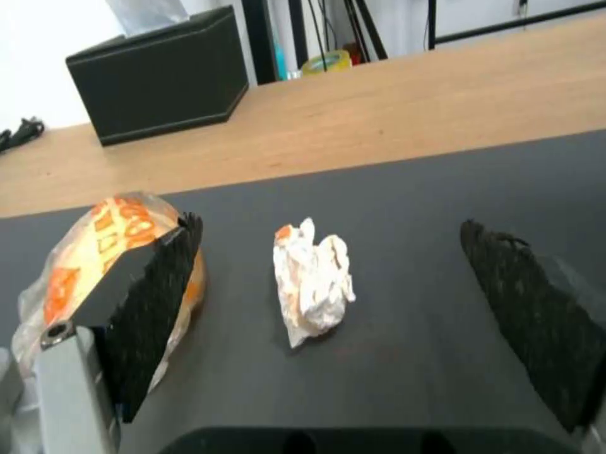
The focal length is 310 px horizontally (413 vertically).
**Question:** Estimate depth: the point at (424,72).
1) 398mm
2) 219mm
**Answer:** 1

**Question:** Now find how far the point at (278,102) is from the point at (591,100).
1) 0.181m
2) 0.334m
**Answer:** 2

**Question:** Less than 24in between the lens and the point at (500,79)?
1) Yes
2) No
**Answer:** 1

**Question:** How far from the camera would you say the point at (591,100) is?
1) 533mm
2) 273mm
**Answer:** 2

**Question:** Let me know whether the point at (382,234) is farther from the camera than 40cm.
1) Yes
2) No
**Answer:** 2

